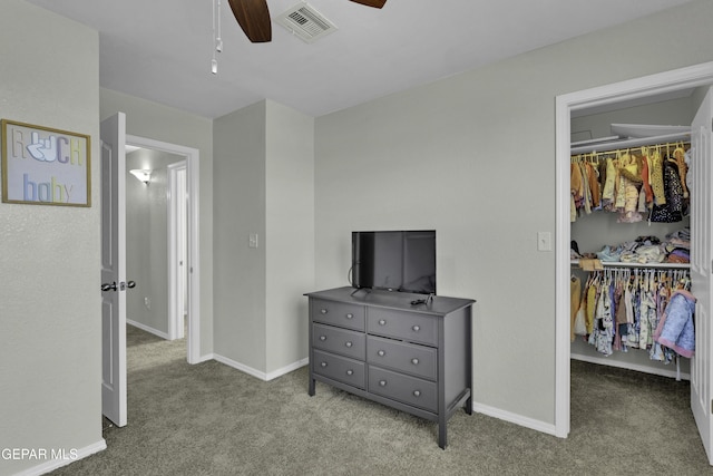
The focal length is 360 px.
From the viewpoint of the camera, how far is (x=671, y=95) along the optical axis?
9.77 feet

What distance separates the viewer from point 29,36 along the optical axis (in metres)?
1.89

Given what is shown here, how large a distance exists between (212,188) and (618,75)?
11.2 feet

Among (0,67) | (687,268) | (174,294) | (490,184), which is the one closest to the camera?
(0,67)

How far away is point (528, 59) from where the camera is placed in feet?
7.75

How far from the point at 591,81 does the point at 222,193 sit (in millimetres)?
3109

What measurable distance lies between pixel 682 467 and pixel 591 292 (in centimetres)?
163

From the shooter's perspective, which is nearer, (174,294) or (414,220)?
(414,220)

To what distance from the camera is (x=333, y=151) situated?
136 inches

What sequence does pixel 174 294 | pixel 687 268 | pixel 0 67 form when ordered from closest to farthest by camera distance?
pixel 0 67, pixel 687 268, pixel 174 294

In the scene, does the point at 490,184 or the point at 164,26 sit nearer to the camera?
the point at 164,26

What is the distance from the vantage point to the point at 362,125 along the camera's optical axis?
323cm

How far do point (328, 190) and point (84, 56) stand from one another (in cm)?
200

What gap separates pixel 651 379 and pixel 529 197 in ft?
7.15

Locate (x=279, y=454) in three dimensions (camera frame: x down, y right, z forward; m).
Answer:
(1.25, -0.45, 2.08)

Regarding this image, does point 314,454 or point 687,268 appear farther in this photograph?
point 687,268

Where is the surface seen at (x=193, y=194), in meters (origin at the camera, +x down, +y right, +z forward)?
(-0.43, -1.61, 3.56)

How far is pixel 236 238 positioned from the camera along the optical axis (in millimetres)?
3434

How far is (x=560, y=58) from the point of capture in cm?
225

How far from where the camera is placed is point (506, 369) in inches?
96.7

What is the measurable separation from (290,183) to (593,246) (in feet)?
9.85

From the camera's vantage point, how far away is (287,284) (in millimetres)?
3359

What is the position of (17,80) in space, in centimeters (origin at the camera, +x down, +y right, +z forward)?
(-80, -173, 184)
